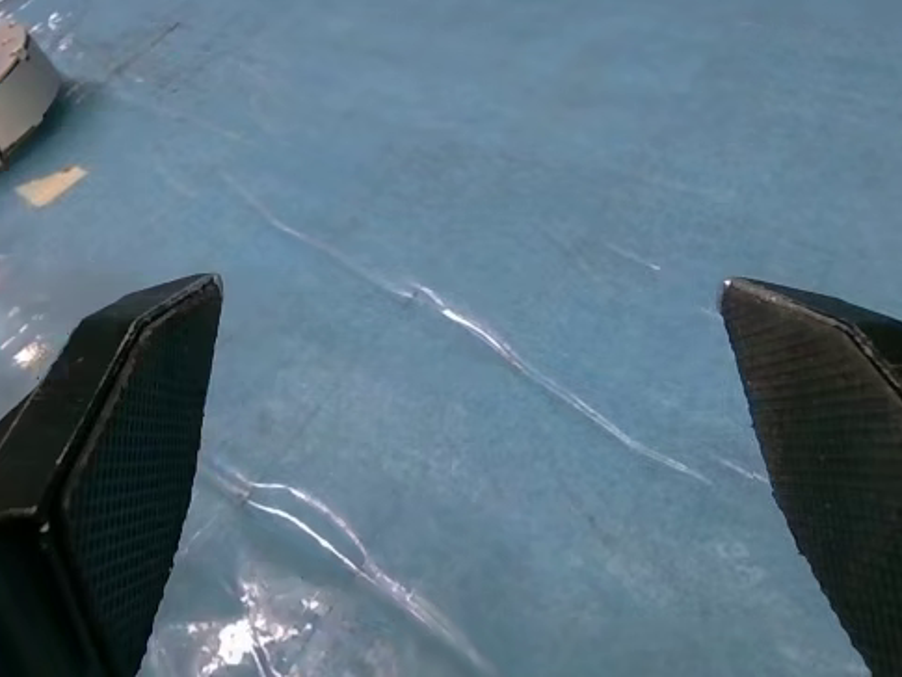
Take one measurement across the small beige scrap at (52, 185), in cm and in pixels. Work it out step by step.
Physical span ≈ 2.9 cm
Opposite edges: (24, 200), (84, 170)
Apparent span = √((84 - 24)² + (200 - 170)²) = 67 px
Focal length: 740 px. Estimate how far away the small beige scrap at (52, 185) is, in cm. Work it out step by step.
Depth = focal length · physical span / apparent span = 740 · 2.9 / 67 = 32.0 cm
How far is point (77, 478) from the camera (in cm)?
6.1
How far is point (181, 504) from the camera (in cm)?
8.2
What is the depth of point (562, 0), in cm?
30.7
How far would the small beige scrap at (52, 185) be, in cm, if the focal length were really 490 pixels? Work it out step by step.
Depth = focal length · physical span / apparent span = 490 · 2.9 / 67 = 21.2 cm
